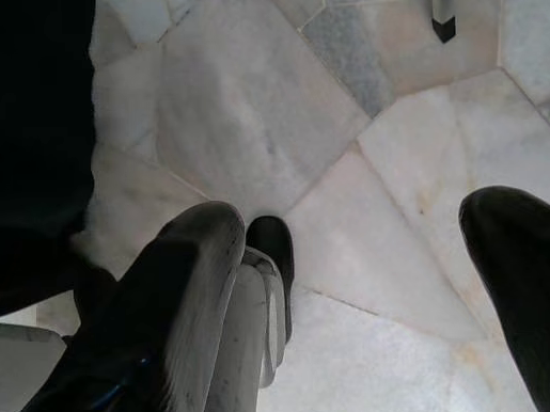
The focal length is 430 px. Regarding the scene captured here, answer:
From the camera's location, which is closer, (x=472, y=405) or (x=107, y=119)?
(x=472, y=405)

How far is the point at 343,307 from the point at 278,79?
348 mm

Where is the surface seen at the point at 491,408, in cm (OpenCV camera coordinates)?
(31.2, 29.2, 59.9)

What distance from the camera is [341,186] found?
628mm

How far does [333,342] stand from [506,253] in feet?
1.904

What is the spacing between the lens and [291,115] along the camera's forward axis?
0.638m

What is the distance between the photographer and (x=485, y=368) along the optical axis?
1.966ft

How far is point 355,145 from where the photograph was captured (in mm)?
626

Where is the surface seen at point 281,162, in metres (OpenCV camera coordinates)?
(0.010, -0.063, 0.639)

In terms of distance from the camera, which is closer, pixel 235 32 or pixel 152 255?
pixel 152 255

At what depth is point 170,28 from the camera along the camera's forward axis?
0.661 m

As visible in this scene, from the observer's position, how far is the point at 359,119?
0.626 m

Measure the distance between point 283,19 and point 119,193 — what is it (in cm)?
35.7

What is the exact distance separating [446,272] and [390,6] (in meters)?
0.392

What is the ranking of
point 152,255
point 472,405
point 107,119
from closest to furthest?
point 152,255 < point 472,405 < point 107,119

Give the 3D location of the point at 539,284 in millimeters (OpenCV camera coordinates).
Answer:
(44, 13, 70)

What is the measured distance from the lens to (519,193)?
0.291 feet

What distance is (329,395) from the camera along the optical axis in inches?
24.67

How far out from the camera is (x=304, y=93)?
63.6 centimetres

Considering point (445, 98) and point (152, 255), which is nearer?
point (152, 255)

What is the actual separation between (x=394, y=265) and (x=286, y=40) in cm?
36.5

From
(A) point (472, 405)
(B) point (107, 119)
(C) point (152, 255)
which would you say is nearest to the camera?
(C) point (152, 255)

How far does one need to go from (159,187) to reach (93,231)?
124 mm
